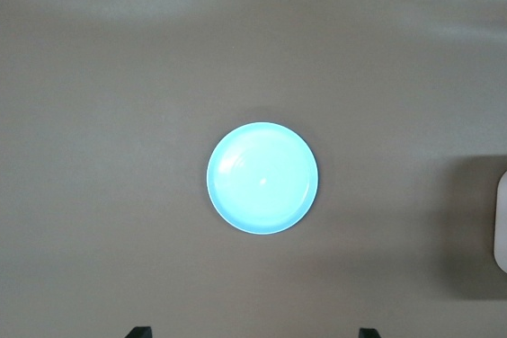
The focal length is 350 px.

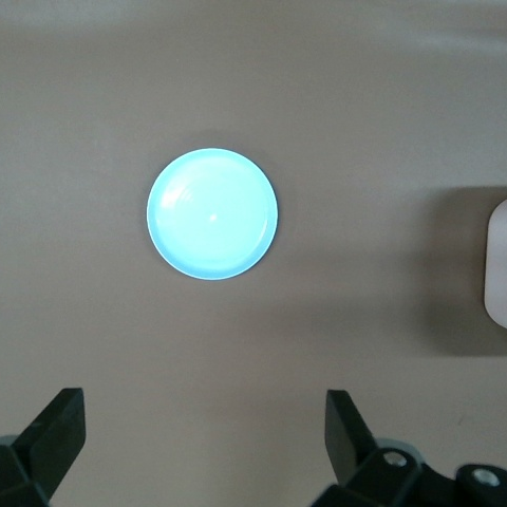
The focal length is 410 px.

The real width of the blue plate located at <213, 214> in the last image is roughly nineteen centimetres.
